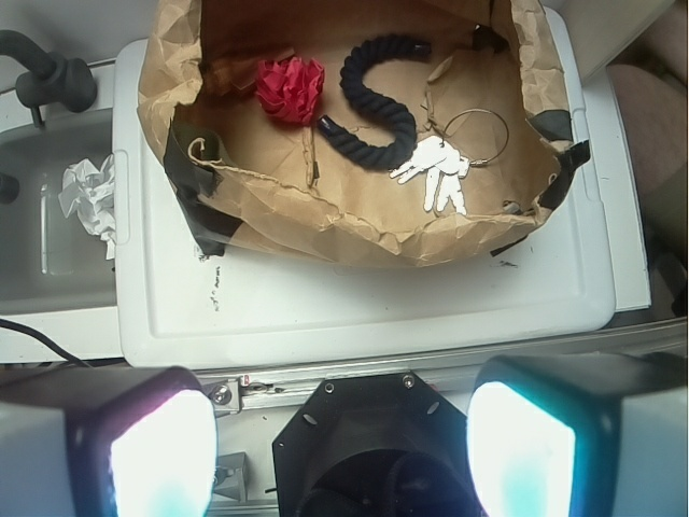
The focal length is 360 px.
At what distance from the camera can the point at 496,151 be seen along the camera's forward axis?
0.964 ft

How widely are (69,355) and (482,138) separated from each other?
0.402 m

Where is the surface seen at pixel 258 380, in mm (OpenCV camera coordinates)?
(-55, 95, 285)

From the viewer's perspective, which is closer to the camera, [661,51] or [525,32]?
[525,32]

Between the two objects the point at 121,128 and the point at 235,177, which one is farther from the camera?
the point at 121,128

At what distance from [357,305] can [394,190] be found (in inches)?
3.95

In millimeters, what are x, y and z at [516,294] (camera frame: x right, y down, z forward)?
(153, 25, 284)

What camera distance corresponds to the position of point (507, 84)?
0.283 metres

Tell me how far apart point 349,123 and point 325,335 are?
0.179 meters

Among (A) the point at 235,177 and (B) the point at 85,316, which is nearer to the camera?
(A) the point at 235,177

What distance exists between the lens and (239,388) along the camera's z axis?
0.285 m

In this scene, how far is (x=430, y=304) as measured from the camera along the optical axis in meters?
0.285

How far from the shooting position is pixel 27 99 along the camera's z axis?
0.287 metres

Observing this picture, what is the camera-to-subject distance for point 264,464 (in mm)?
278

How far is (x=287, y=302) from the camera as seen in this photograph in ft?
0.946

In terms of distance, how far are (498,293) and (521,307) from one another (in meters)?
0.021

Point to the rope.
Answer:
(378, 102)

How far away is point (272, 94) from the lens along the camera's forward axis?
0.861 feet

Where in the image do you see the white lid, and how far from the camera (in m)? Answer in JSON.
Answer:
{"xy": [356, 302], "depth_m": 0.287}
